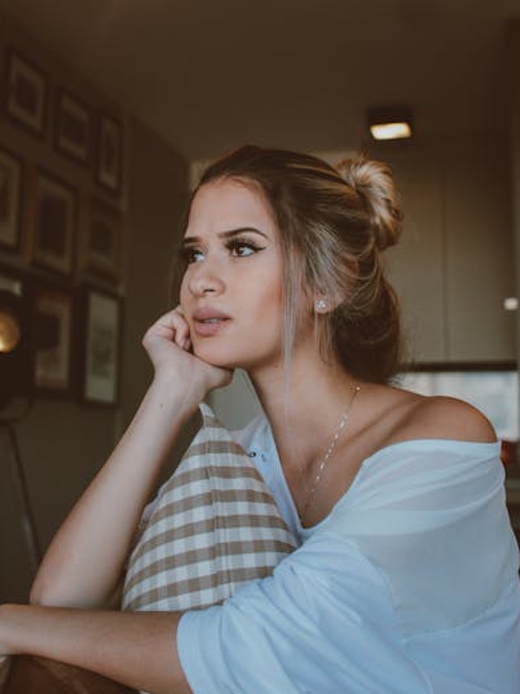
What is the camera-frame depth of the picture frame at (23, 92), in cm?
437.5
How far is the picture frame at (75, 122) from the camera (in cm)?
480.1
